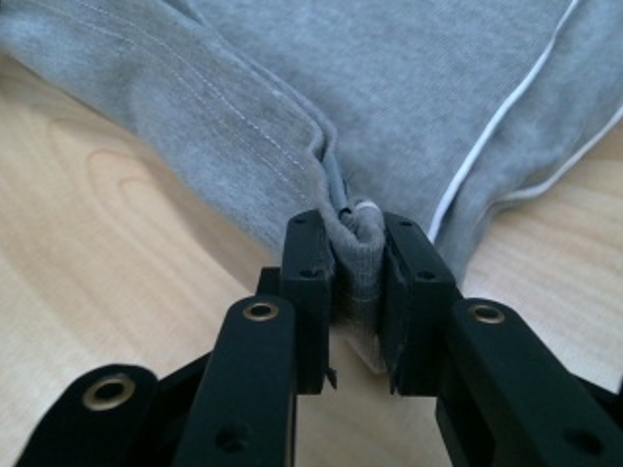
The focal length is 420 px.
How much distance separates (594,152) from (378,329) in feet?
0.380

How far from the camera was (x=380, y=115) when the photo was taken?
5.44 inches

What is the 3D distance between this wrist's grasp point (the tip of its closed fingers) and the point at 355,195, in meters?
0.017

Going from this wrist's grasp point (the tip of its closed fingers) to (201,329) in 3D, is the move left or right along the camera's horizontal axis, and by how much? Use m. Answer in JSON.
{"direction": "left", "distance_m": 0.043}

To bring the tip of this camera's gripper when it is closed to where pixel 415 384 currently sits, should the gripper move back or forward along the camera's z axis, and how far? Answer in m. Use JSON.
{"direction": "back", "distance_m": 0.033}

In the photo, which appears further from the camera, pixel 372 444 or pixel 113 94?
pixel 113 94

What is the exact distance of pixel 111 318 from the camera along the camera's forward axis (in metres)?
0.133

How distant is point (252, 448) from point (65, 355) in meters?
0.108

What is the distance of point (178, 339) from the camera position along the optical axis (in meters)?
0.127

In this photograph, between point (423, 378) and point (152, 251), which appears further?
point (152, 251)

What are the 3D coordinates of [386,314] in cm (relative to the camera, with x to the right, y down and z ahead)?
(1.5, 1.6, 8.6)

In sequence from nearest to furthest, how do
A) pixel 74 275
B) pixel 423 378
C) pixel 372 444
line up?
pixel 423 378
pixel 372 444
pixel 74 275

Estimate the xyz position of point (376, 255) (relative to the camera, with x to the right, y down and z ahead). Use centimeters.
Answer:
(1.4, 0.5, 8.8)

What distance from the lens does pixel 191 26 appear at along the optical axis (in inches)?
4.87

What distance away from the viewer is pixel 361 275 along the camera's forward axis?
0.089 m

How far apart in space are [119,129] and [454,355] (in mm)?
159

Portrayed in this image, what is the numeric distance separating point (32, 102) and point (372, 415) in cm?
19.0

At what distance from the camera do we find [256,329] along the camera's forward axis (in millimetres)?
65

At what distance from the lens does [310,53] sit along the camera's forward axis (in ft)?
0.482

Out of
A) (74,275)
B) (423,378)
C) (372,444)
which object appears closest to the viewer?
(423,378)

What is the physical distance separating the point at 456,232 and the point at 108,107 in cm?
14.0

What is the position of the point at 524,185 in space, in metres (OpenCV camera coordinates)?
(0.066, -0.015, 0.131)

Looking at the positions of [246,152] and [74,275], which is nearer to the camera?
[246,152]

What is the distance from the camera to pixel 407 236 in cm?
8.8

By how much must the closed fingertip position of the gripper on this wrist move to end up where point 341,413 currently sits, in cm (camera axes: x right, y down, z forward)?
(-0.2, 4.2, 0.1)

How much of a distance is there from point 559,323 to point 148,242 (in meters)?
0.132

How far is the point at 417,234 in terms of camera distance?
3.53 inches
